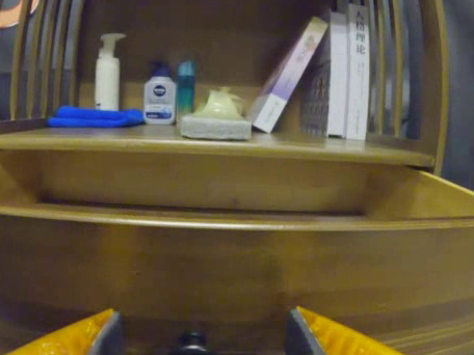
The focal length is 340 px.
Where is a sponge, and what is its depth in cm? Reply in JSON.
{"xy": [209, 129], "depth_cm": 33.5}
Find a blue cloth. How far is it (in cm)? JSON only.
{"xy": [71, 115], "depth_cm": 50.3}
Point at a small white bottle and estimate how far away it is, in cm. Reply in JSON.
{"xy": [107, 63], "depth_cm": 54.6}
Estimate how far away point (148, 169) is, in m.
0.438
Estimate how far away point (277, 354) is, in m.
0.157
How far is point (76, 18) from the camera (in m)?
0.561
